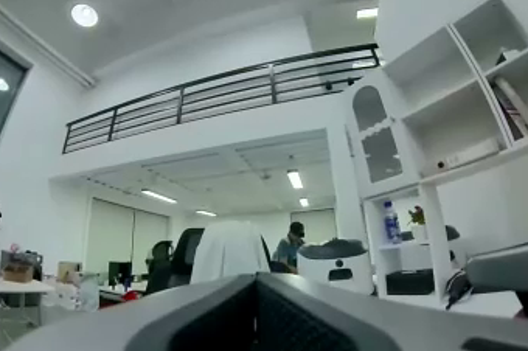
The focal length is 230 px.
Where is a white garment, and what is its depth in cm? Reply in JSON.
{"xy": [230, 250], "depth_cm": 74.1}
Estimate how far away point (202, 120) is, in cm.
319.3
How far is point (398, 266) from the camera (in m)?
1.03
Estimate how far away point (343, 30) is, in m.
4.14
